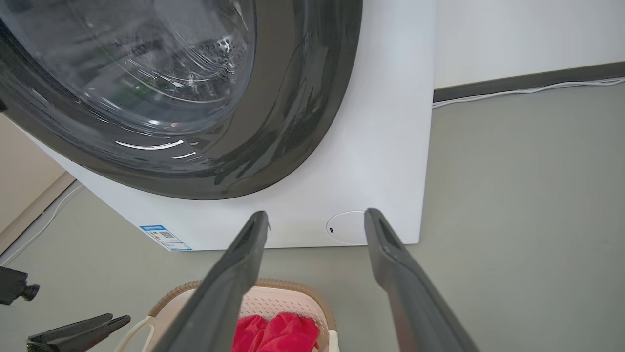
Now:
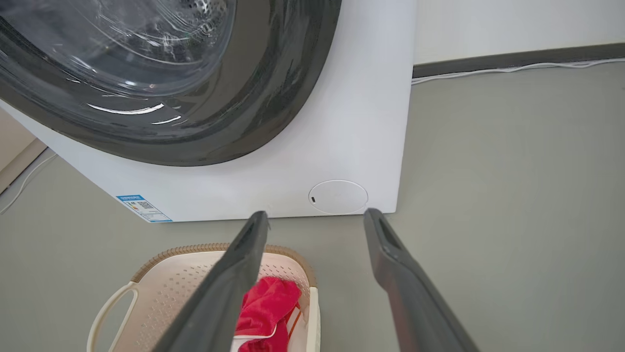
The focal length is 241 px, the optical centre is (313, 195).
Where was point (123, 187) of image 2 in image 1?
[145, 219]
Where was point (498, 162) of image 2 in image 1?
[528, 186]
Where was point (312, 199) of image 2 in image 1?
[330, 230]
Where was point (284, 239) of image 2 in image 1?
[302, 275]
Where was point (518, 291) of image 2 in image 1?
[564, 333]
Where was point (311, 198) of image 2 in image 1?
[329, 229]
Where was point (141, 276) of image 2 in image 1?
[158, 310]
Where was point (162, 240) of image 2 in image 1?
[182, 269]
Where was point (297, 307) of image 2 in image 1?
[315, 347]
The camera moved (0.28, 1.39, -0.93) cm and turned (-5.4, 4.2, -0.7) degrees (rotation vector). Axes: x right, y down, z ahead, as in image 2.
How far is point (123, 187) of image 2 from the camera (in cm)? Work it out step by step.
Match in image 1: (145, 219)
Lens distortion: small
Without the rotation = (145, 219) rotated by (5.4, -4.2, 0.7) degrees = (118, 195)
Parallax in y = 195 - 187 = 8 px, too small to triangulate
Estimated depth ≈ 44.1 cm
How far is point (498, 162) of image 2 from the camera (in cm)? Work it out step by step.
Match in image 1: (528, 186)
Lens distortion: too large to triangulate
Estimated depth ≈ 53.7 cm
